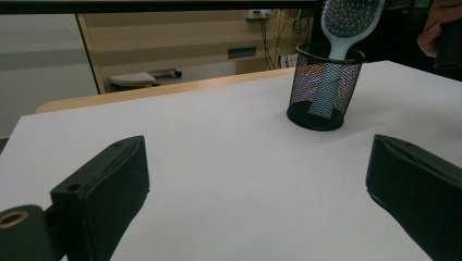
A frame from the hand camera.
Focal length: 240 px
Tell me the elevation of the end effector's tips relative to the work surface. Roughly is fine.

I'd estimate 103 millimetres.

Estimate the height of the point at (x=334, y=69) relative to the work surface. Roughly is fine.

Its height is 86 millimetres.

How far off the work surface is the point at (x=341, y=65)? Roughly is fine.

Its height is 91 millimetres.

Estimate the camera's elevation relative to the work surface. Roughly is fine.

The camera is at 170 millimetres.

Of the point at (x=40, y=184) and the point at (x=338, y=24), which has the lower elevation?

The point at (x=40, y=184) is lower.

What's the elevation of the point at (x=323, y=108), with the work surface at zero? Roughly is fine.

It's 32 millimetres up.

